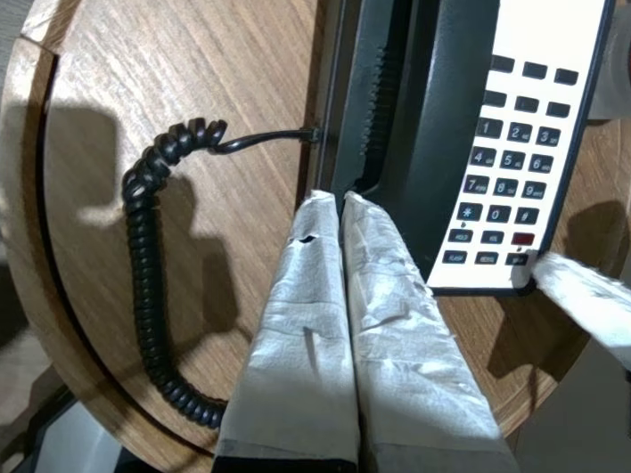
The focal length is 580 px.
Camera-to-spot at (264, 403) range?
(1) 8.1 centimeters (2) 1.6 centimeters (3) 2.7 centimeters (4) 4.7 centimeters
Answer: (1) 8.1 centimeters
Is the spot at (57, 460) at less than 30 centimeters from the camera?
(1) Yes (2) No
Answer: (2) No
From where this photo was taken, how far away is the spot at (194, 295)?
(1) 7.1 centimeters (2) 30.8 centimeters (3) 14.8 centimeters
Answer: (2) 30.8 centimeters
